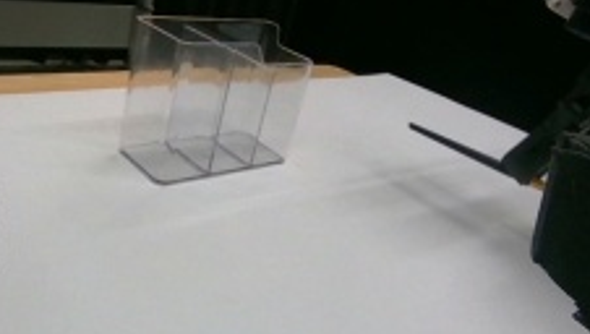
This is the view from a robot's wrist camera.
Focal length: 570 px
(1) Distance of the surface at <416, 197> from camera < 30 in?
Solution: Yep
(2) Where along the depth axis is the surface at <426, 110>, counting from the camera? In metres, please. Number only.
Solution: 0.705
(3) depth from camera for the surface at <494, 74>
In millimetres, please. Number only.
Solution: 1329
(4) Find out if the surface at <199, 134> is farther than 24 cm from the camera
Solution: Yep
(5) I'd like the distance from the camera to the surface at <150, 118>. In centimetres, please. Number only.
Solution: 37.5
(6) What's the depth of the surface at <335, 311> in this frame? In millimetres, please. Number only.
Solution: 311
